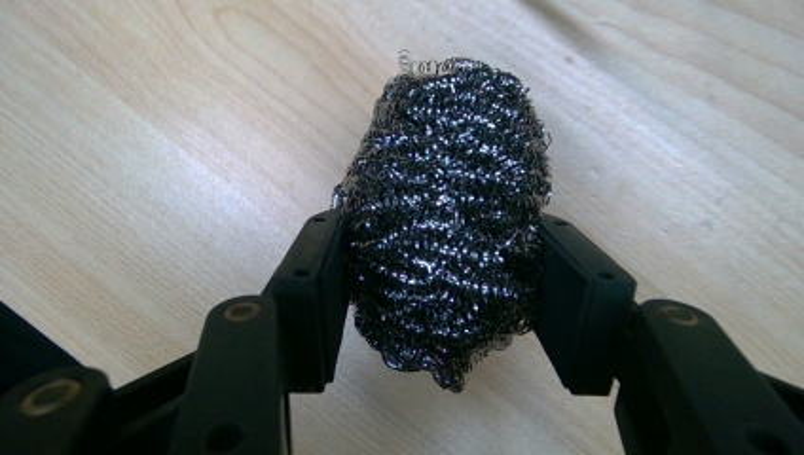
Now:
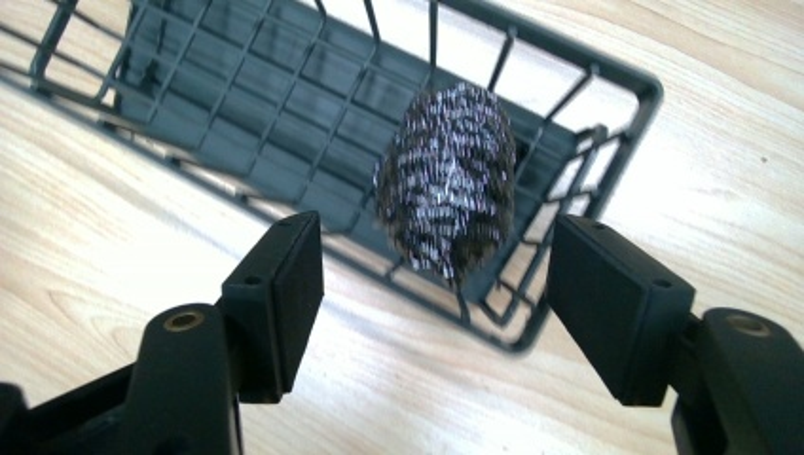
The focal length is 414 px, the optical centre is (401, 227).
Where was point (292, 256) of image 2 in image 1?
on the gripper
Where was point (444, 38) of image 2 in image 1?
out of view
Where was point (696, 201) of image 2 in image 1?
out of view
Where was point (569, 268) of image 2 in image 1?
on the gripper
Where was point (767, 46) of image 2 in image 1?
out of view
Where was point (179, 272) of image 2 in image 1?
out of view
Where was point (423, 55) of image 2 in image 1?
out of view
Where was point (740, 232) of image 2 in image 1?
out of view
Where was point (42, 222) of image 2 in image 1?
out of view
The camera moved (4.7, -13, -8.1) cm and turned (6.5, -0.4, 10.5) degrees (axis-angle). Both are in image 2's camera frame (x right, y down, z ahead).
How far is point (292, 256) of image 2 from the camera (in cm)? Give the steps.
In image 1: it moves with the camera, so can't triangulate
Depth ≈ 8.2 cm
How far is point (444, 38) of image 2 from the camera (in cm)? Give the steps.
In image 1: out of view, so can't triangulate
Depth ≈ 22.4 cm
